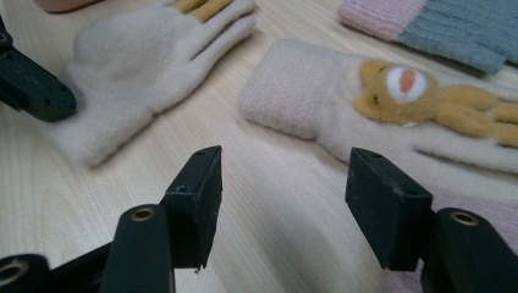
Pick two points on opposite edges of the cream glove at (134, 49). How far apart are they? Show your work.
True size ≈ 7.8 cm
Endpoints: (109, 17), (175, 103)
Size in the image = √((175 − 109)² + (103 − 17)²) = 108 px
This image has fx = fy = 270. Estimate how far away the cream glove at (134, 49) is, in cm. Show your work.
Distance from the camera = focal length × true size / size in the image = 270 × 7.8 / 108 = 19.5 cm
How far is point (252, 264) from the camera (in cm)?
12.5
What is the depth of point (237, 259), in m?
0.13
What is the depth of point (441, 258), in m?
0.06
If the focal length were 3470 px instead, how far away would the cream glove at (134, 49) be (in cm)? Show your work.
Distance from the camera = focal length × true size / size in the image = 3470 × 7.8 / 108 = 250.6 cm
